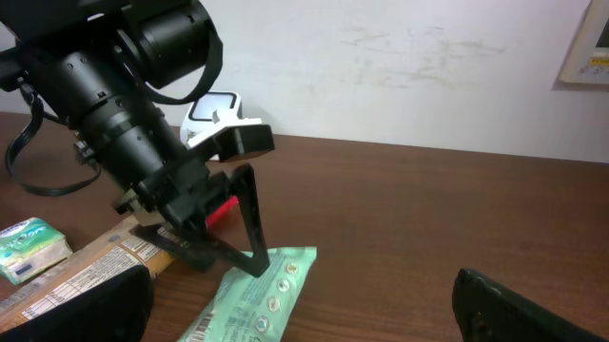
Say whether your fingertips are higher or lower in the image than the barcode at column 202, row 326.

In the image, the fingertips appear higher than the barcode at column 202, row 326.

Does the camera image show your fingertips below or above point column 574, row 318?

The fingertips appear above point column 574, row 318 in the camera image.

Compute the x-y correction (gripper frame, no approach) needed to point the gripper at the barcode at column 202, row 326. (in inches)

Just 3.1 inches to the left and 5.5 inches down.

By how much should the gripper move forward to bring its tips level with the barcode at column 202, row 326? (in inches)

Around 3.8 inches to go.

